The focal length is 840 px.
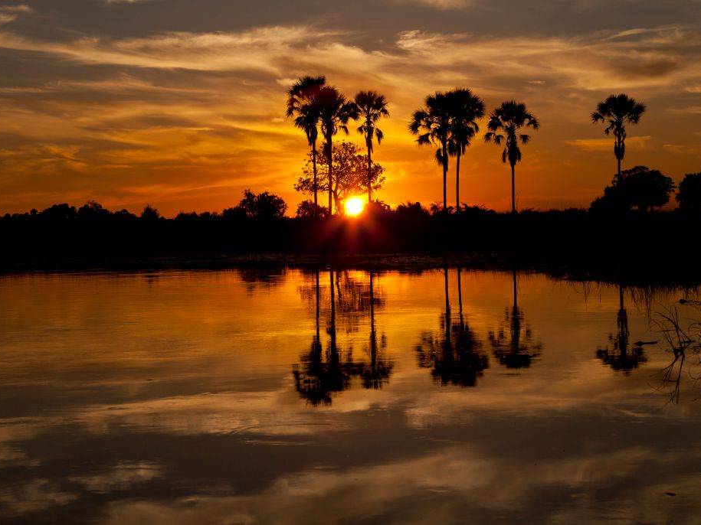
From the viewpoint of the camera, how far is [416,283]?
27.2m

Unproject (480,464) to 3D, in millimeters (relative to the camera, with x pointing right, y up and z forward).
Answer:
(1046, -1628, 6743)

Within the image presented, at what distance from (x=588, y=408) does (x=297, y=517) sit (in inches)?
166

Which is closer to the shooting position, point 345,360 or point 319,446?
point 319,446

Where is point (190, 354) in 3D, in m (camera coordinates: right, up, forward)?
(-2.48, -1.43, 12.97)

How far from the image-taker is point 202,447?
7451 mm

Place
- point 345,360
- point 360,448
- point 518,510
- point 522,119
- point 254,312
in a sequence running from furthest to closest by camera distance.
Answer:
point 522,119 > point 254,312 > point 345,360 > point 360,448 > point 518,510

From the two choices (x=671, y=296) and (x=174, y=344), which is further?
(x=671, y=296)

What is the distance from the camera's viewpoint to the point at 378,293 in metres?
23.4

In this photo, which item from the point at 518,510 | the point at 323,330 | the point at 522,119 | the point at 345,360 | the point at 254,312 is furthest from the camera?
the point at 522,119

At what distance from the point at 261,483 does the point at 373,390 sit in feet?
11.7

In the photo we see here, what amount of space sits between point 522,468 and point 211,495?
243 cm

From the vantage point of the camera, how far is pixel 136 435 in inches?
311

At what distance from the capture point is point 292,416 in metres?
8.57

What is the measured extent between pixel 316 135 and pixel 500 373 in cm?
6088

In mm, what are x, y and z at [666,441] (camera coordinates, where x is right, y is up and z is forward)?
(2754, -1568, 7338)

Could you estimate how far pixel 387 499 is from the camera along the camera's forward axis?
5990 mm

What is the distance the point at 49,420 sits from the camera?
8.57 meters

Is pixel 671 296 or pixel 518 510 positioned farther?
pixel 671 296

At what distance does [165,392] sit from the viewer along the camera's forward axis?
10030 millimetres

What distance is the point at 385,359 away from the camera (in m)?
12.1

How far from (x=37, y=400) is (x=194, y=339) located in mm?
5169

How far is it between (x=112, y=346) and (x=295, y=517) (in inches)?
358
